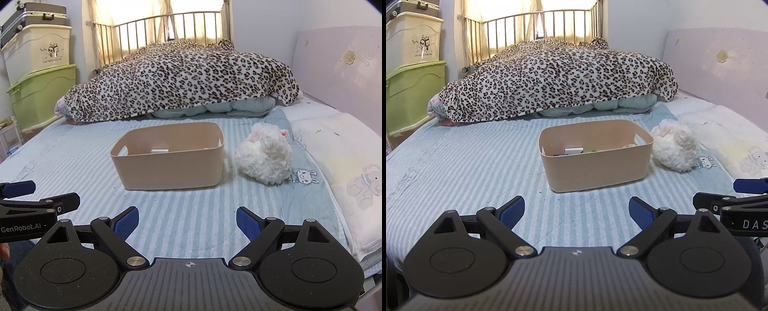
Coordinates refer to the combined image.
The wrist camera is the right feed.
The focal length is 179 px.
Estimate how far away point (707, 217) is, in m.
0.075
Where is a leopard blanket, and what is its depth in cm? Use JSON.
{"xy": [558, 78], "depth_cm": 83.0}
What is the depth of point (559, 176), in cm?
41.2
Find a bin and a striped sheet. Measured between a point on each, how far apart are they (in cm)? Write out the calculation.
Bin: at (596, 164), depth ~ 40.5 cm
Striped sheet: at (470, 167), depth ~ 53.7 cm
Difference in the image plane ~ 41.4 cm
Depth difference = 53.7 - 40.5 = 13.2 cm
Straight-line distance = sqrt(difference in the image plane**2 + depth difference**2) = sqrt(41.4**2 + 13.2**2) = 43.5 cm
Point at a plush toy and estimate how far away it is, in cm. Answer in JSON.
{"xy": [673, 149], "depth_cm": 47.8}
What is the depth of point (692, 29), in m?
0.899
